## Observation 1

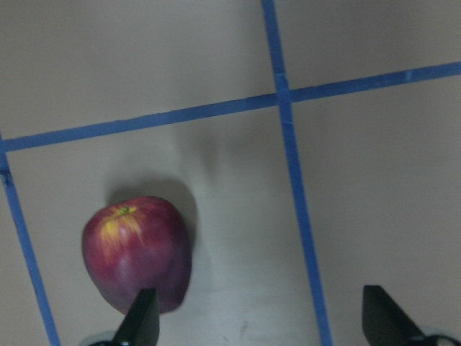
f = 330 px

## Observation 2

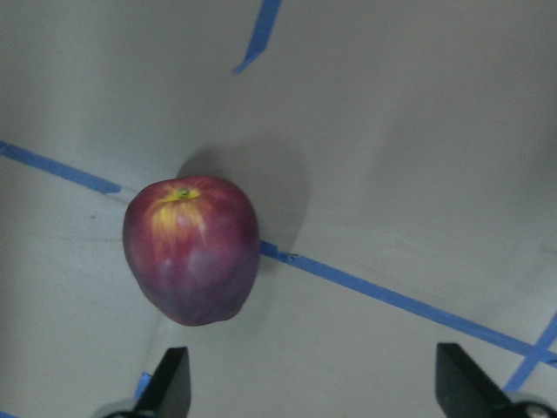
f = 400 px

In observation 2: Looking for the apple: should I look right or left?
Left

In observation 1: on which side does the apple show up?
Left

